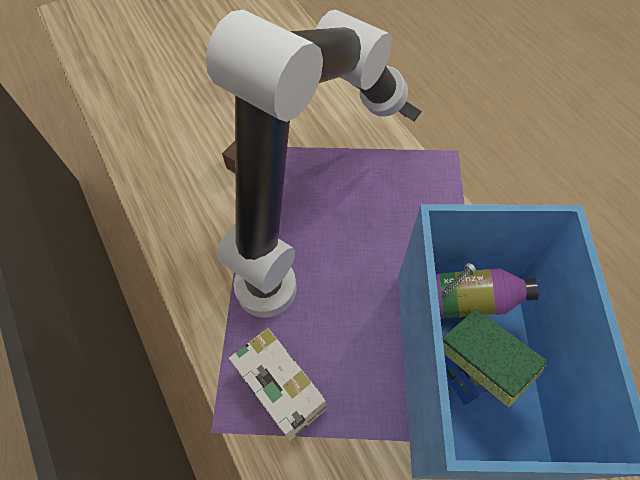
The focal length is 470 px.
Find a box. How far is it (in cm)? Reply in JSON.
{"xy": [279, 383], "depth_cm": 63.4}
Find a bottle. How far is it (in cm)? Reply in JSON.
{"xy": [484, 293], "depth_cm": 60.7}
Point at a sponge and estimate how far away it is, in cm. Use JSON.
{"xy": [493, 356], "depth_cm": 56.5}
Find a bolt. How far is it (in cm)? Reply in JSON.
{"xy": [459, 278], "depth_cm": 61.5}
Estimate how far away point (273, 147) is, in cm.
49.2
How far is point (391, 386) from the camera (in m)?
0.70
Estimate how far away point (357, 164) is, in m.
0.90
